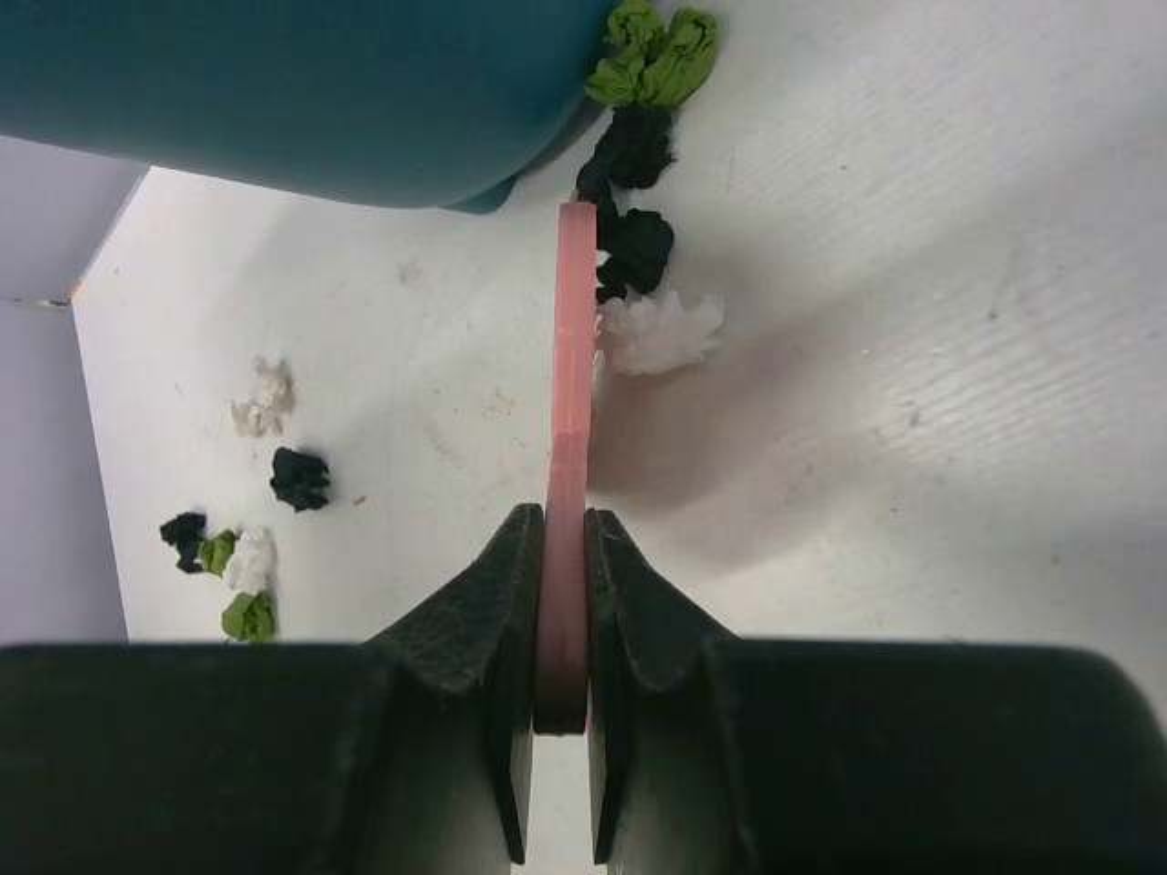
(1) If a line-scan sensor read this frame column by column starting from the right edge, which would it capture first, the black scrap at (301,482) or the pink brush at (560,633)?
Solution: the pink brush
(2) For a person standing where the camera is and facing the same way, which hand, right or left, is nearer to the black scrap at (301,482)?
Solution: left
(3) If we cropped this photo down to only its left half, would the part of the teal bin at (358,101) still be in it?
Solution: yes
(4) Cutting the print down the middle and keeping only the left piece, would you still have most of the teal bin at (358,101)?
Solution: yes
